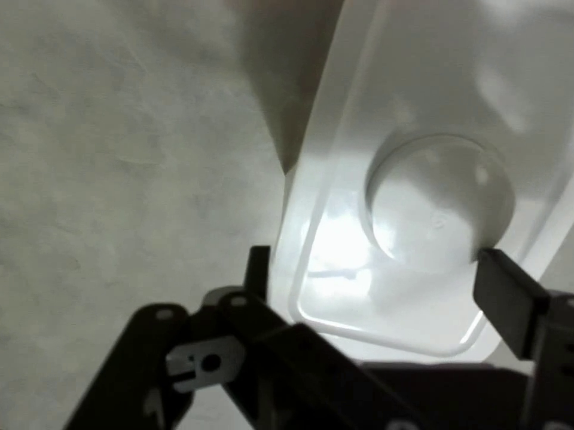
Give an estimate of the distance between the spot at pixel (136, 116) and the spot at pixel (374, 145).
[A] 0.222 m
[B] 0.067 m
[C] 0.122 m

A

Give an estimate of the distance between the spot at pixel (406, 241) and the spot at pixel (557, 374).
[A] 0.183 m
[B] 0.397 m
[C] 0.084 m

C

Give an estimate of the distance between the spot at pixel (9, 85) and the spot at pixel (143, 301).
[A] 0.097 m
[B] 0.198 m

B

Checking: how far is the spot at pixel (406, 241) from my camera right now?
[A] 0.078 m
[B] 0.164 m

B

What's the camera's distance to the spot at pixel (374, 145)?
[A] 0.037 m
[B] 0.154 m
[C] 0.076 m

B

Please tell me whether the spot at pixel (557, 374) or the spot at pixel (9, 85) is farther from the camera.
[A] the spot at pixel (9, 85)
[B] the spot at pixel (557, 374)

A

Distance from camera to the spot at pixel (136, 116): does it exceed 0.16 m?
[A] Yes
[B] No

A

How far from the camera would you say the spot at pixel (229, 244) is?
[A] 0.259 m
[B] 0.363 m
[C] 0.508 m

B

